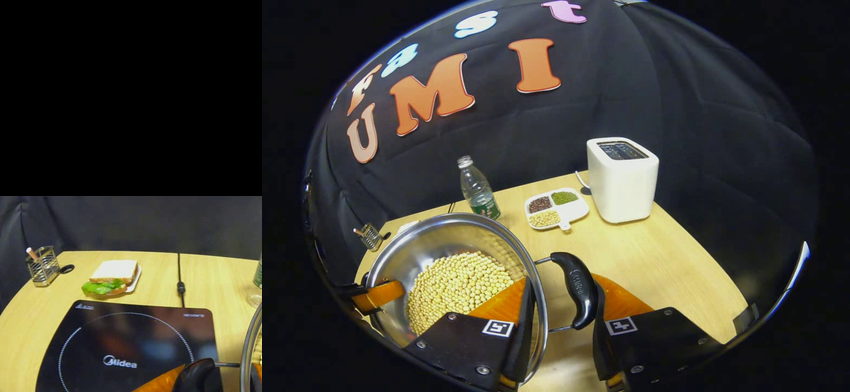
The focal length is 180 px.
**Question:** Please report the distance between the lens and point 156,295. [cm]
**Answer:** About 42.1 cm.

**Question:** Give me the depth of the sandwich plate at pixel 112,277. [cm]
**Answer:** About 42.3 cm.

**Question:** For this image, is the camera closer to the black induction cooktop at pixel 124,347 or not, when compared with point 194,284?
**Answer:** Yes.

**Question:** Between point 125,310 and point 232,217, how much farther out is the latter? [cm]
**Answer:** About 12.1 cm.

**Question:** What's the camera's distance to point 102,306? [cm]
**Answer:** About 33.6 cm.

